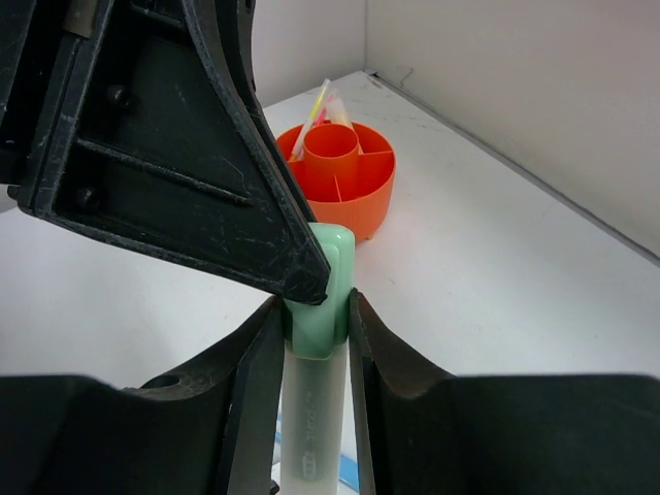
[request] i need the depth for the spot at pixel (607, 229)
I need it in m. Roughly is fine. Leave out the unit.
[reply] 0.53
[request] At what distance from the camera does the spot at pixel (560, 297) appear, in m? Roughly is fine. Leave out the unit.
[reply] 0.46
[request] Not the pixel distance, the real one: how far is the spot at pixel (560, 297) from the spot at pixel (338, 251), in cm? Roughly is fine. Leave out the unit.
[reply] 42
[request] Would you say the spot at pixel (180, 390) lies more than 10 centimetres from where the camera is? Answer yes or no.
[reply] No
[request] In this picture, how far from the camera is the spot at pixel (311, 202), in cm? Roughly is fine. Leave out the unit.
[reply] 43
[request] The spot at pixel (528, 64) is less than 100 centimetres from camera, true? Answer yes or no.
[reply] Yes
